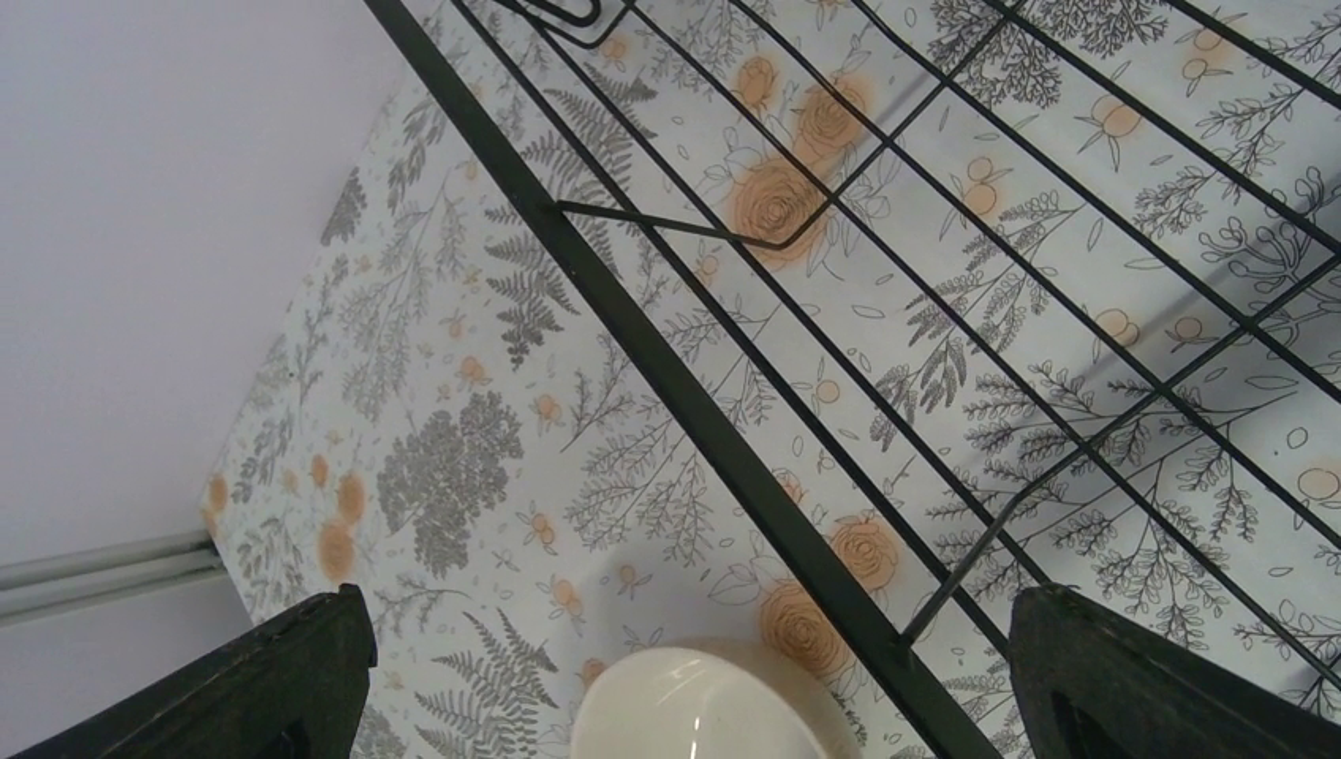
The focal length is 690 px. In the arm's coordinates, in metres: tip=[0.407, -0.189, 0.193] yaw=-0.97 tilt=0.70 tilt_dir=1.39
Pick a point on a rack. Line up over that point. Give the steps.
Rack: at (584, 268)
Going straight down, the gripper lands at: (943, 485)
Offset right in the image: about -0.033 m
Offset up in the image: about 0.056 m
Image right, in the arm's axes = (cos(yaw), sin(yaw)) = (cos(-0.97), sin(-0.97)) = (0.565, -0.825)
Image up, in the arm's axes = (-sin(yaw), cos(yaw)) = (0.825, 0.565)
Move = offset right * image right + offset up * image up = -0.033 * (0.565, -0.825) + 0.056 * (0.825, 0.565) = (0.028, 0.059) m
Target = tip + move = (0.407, -0.189) + (0.028, 0.059) = (0.435, -0.130) m
Length of the move = sqrt(0.028^2 + 0.059^2) = 0.065 m
Lined up before the move (within 0.02 m)? 0.065 >= 0.02, so no
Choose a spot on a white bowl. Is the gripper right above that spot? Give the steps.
White bowl: at (706, 699)
Going straight down, the gripper lands at: (943, 485)
Offset right in the image: about -0.095 m
Offset up in the image: about -0.093 m
Image right, in the arm's axes = (cos(yaw), sin(yaw)) = (cos(-0.97), sin(-0.97)) = (0.565, -0.825)
Image up, in the arm's axes = (-sin(yaw), cos(yaw)) = (0.825, 0.565)
Move = offset right * image right + offset up * image up = -0.095 * (0.565, -0.825) + (-0.093) * (0.825, 0.565) = (-0.130, 0.026) m
Target = tip + move = (0.407, -0.189) + (-0.130, 0.026) = (0.277, -0.163) m
Length of the move = sqrt((-0.130)^2 + 0.026^2) = 0.133 m
Lined up (within 0.02 m)? 0.133 >= 0.02, so no
